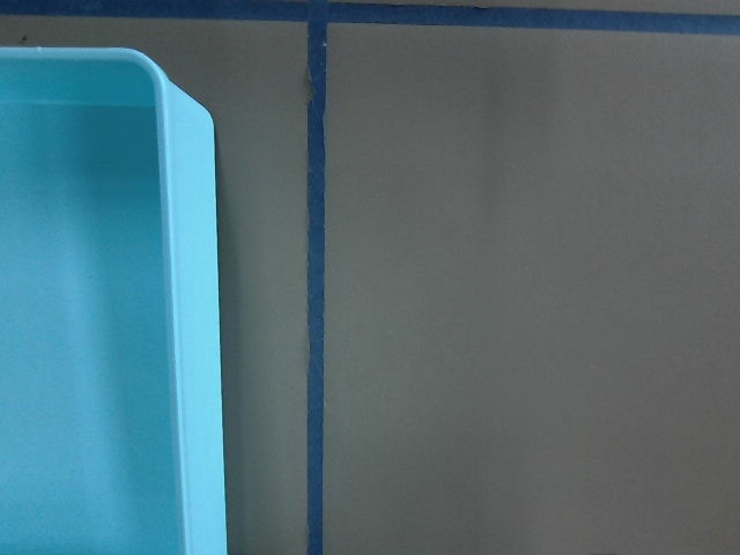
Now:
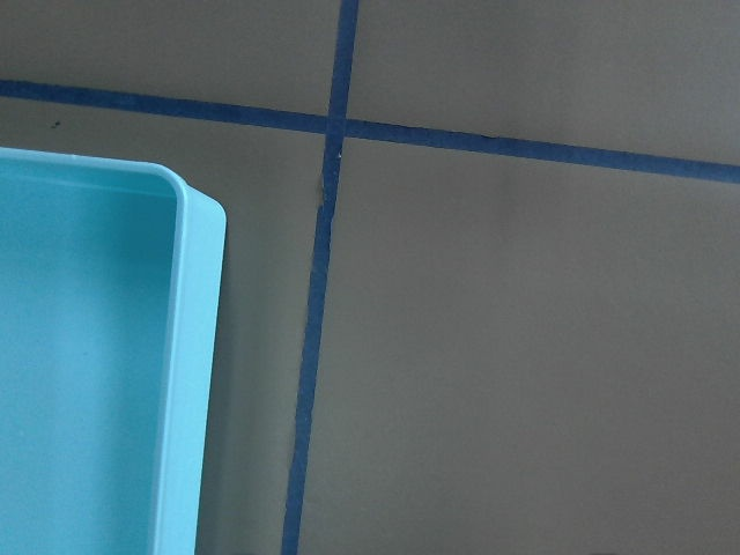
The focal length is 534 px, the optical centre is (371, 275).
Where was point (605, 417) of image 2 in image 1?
[618, 295]
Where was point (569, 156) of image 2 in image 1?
[569, 22]
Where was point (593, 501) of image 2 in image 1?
[610, 378]
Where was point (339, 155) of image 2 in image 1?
[324, 43]
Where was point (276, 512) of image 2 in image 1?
[299, 416]
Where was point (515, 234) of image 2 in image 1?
[516, 112]
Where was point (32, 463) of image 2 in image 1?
[54, 389]
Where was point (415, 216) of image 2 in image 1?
[410, 103]
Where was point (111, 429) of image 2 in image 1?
[126, 350]
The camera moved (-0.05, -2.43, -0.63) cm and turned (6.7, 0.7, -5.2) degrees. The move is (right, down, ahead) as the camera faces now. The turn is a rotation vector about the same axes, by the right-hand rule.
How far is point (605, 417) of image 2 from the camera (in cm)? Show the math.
Same point in image 1: (618, 295)
Lens distortion: small
Corrected for the turn = (618, 295) rotated by (-6.7, -0.7, 5.2) degrees = (608, 380)
Parallax in y = 380 - 417 = -37 px
Pixels from centre = 380 - 275 = 105 px
Depth = (focal length * move down - pixels from centre * move ahead) / parallax = (534 * (-2.43) - 105 * (-0.63)) / (-37) = (-1297.62 - (-66.15)) / (-37) = -1231.47 / (-37) = 33.3 cm
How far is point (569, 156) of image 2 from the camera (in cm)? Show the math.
Same point in image 1: (569, 22)
Lens distortion: small
Corrected for the turn = (569, 22) rotated by (-6.7, -0.7, 5.2) degrees = (571, 113)
Parallax in y = 113 - 156 = -43 px
Pixels from centre = 113 - 275 = -162 px
Depth = (focal length * move down - pixels from centre * move ahead) / parallax = (534 * (-2.43) - (-162) * (-0.63)) / (-43) = (-1297.62 - 102.06) / (-43) = -1399.68 / (-43) = 32.6 cm
